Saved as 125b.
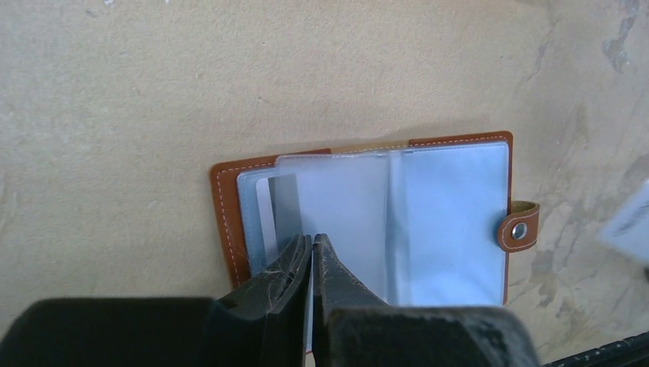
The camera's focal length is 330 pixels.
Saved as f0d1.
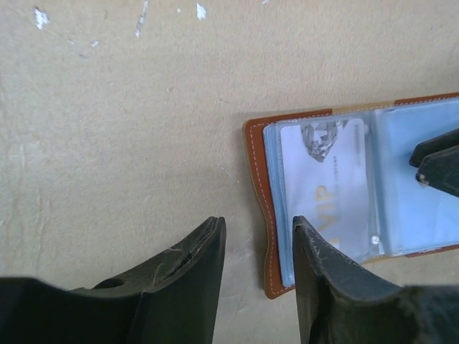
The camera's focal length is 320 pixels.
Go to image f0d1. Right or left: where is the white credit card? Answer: Right
